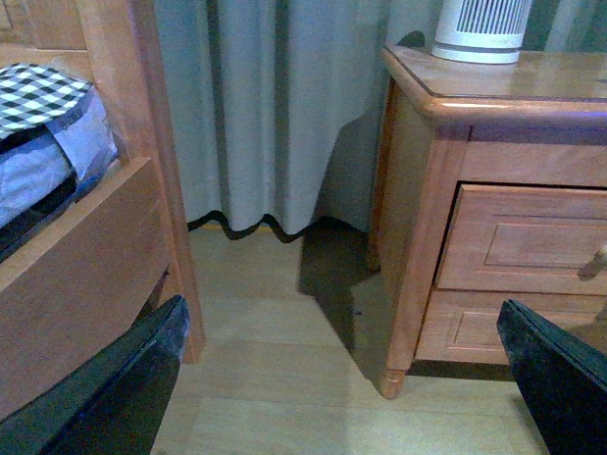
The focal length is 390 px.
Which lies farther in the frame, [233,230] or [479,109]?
[233,230]

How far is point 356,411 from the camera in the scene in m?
0.611

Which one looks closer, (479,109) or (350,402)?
(479,109)

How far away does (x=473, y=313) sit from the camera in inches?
20.29

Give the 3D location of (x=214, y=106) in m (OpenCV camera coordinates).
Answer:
(-0.200, -0.272, 0.881)

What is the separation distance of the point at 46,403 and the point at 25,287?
0.890 feet

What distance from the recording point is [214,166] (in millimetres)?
967

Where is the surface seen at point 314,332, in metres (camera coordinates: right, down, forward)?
(0.021, 0.203, 0.751)

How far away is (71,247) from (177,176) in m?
0.257

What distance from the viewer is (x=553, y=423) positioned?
0.081m

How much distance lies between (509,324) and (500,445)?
593mm

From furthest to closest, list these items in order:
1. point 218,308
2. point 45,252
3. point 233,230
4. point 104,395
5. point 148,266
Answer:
point 233,230, point 218,308, point 148,266, point 45,252, point 104,395

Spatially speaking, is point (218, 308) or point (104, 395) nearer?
point (104, 395)

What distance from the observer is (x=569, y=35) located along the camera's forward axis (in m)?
0.725

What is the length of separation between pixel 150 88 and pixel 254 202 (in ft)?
1.817

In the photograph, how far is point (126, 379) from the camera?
0.073 metres

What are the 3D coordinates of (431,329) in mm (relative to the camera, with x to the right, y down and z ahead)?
(178, 142, 537)

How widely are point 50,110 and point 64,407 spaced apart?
1.238ft

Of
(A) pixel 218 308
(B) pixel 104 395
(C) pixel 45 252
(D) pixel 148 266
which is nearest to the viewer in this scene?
(B) pixel 104 395

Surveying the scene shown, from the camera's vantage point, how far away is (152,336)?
8.2cm

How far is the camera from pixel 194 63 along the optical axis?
808mm

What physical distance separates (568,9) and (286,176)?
62.2cm

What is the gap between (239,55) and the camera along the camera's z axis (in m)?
0.778
